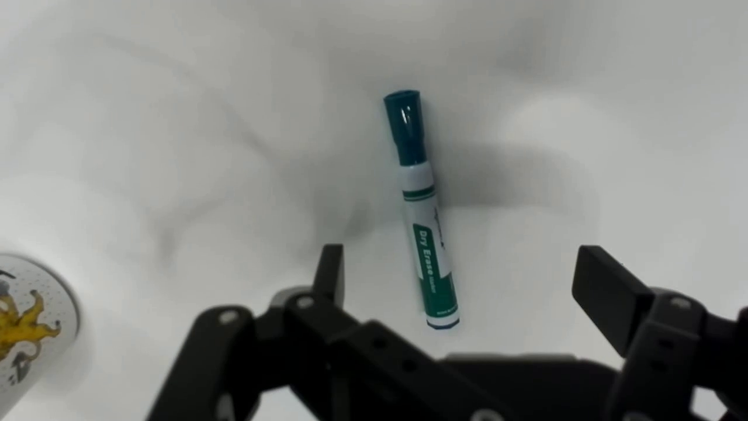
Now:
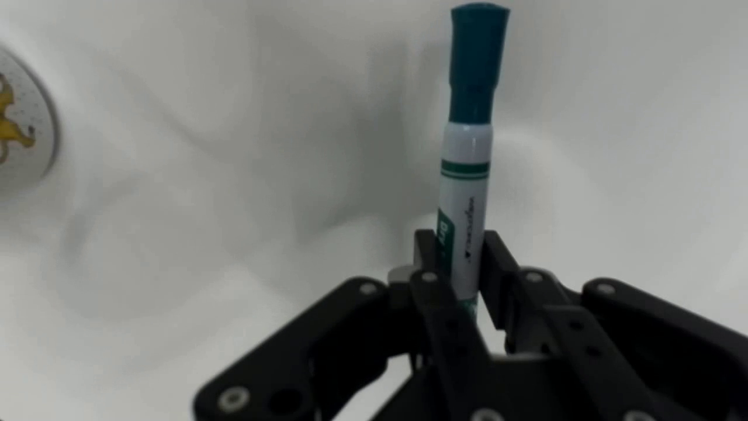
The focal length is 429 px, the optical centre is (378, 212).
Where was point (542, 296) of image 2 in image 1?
on the gripper
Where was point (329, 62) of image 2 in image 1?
[258, 246]
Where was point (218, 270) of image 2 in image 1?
hidden
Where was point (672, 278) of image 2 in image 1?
hidden
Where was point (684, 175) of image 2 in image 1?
[566, 296]
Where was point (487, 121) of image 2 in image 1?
moved
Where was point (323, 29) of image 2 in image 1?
[249, 225]
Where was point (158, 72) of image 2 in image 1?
[140, 266]
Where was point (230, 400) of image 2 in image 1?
on the gripper
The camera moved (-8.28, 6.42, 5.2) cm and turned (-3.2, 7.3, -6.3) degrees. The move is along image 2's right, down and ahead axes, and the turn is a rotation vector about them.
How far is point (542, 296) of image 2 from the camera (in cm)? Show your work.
In image 1: it moves with the camera, so can't triangulate
Estimated depth ≈ 11.8 cm
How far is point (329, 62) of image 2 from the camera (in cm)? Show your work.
In image 1: (258, 246)
Lens distortion: small
With the camera's turn undone = (258, 246) rotated by (3.2, -7.3, 6.3) degrees = (195, 206)
Disparity in y = 206 - 62 = 144 px
Pixels from centre = 206 - 212 = -6 px
Depth = (focal length × move down - pixels from centre × move ahead) / disparity = (429 × 6.42 - (-6) × 5.2) / 144 = (2754.18 - (-31.2)) / 144 = 2785.38 / 144 = 19.3 cm
